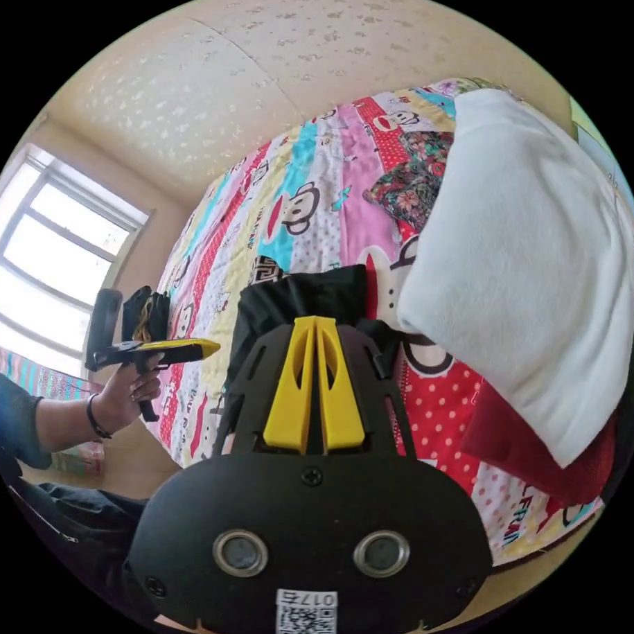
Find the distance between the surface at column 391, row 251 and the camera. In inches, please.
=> 11.2 inches.
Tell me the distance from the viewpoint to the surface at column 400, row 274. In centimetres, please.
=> 26.0 centimetres.
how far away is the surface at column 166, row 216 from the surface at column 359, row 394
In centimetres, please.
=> 195.7 centimetres.
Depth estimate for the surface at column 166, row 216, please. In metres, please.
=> 1.236 metres.
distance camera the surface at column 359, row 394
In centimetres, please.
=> 7.2 centimetres.
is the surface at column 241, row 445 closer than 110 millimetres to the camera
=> Yes.
